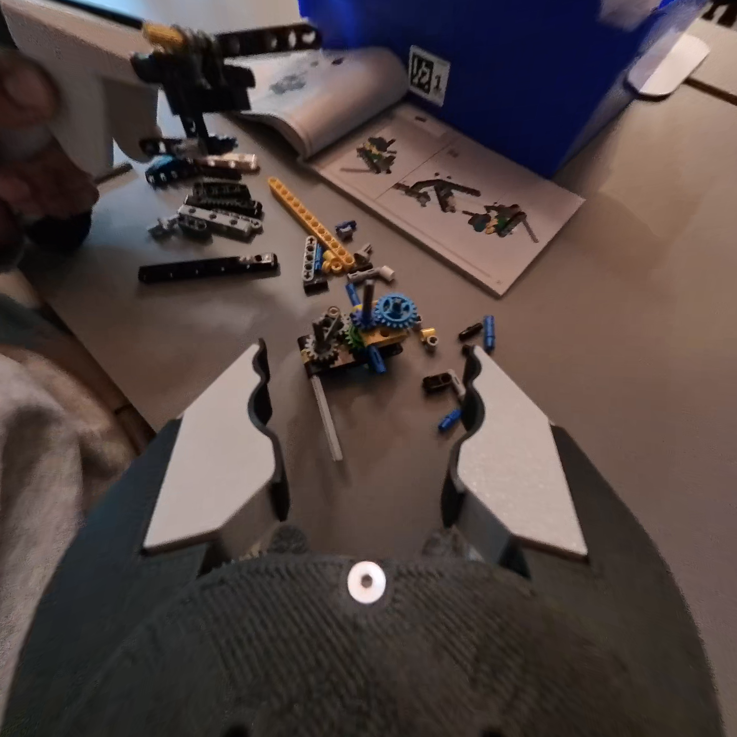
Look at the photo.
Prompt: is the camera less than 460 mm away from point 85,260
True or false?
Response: True

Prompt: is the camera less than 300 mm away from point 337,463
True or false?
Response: True

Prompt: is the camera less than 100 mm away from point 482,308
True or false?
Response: False

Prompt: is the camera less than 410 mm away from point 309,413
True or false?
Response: True

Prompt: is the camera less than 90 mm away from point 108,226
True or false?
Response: False

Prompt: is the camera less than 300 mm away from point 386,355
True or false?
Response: True

